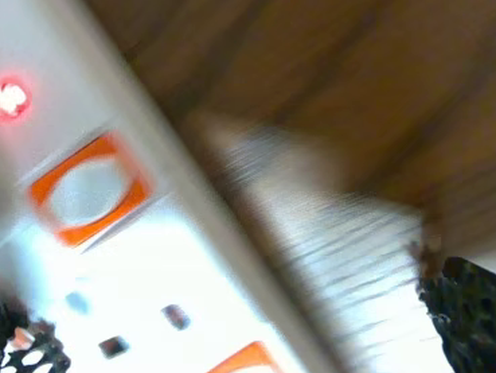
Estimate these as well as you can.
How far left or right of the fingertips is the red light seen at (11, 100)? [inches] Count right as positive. -1.4
